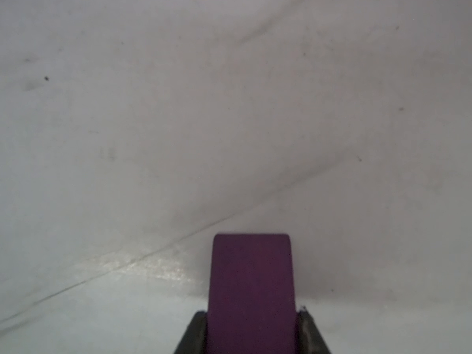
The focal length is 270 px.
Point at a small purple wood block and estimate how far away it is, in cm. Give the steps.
Position in the image: (252, 295)
Opposite edges: (208, 304), (295, 304)
Span in the image = 295 - 208 = 87 px
Real span ≈ 2.9 cm
Distance from the camera = focal length × real span / span in the image = 270 × 2.9 / 87 = 9.0 cm
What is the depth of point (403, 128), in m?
0.09
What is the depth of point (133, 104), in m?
0.09
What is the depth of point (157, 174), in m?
0.10
